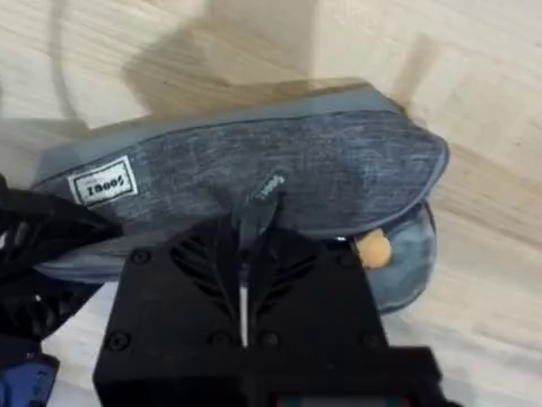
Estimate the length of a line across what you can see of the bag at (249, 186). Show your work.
True size: about 21.7 cm
Edge pixels: (41, 165), (427, 204)
Size in the image = sqrt((427 - 41)^2 + (204 - 165)^2) = 388 px
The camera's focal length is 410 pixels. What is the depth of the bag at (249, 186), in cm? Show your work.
Depth = focal length * true size / size in the image = 410 * 21.7 / 388 = 22.9 cm
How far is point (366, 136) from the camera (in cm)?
20.4
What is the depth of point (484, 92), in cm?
24.9
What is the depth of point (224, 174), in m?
0.218
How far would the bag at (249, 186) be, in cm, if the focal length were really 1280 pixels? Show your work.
Depth = focal length * true size / size in the image = 1280 * 21.7 / 388 = 71.6 cm
